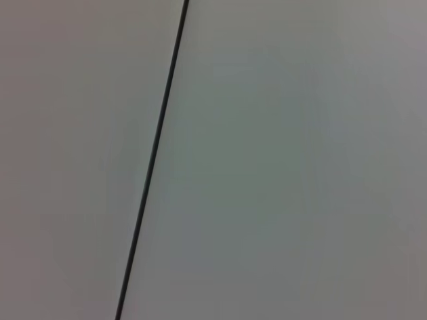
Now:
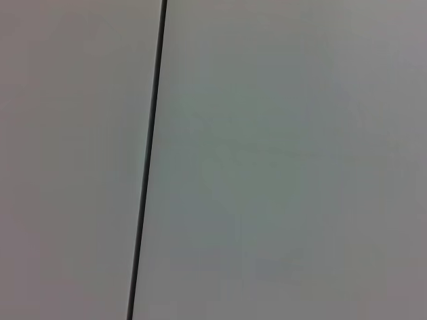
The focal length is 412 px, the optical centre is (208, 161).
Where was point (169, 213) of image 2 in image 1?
[160, 248]
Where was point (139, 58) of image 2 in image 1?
[148, 100]
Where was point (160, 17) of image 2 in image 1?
[170, 64]
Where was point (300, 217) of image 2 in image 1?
[284, 264]
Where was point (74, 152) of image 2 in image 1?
[76, 181]
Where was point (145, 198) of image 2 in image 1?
[137, 232]
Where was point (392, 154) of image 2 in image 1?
[373, 212]
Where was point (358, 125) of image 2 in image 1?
[344, 182]
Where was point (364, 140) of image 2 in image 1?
[348, 196]
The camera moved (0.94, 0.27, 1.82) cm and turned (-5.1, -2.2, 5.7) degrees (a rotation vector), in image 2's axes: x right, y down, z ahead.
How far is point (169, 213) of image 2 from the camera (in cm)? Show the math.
Match in image 1: (160, 248)
Lens distortion: small
Corrected for the turn = (160, 248) rotated by (5.1, 2.2, -5.7) degrees = (183, 214)
Parallax in x = 183 - 169 = 14 px
Pixels from centre = 183 - 208 = -25 px
Depth = (focal length × move right - pixels from centre × move ahead) / parallax = (412 × 0.94 - (-25) × 1.82) / 14 = (387.28 - (-45.5)) / 14 = 432.78 / 14 = 30.9 cm
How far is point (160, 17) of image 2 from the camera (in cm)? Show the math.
Match in image 1: (170, 64)
Lens distortion: small
Corrected for the turn = (170, 64) rotated by (5.1, 2.2, -5.7) degrees = (174, 28)
Parallax in x = 174 - 160 = 14 px
Pixels from centre = 174 - 208 = -34 px
Depth = (focal length × move right - pixels from centre × move ahead) / parallax = (412 × 0.94 - (-34) × 1.82) / 14 = (387.28 - (-61.88)) / 14 = 449.16 / 14 = 32.1 cm
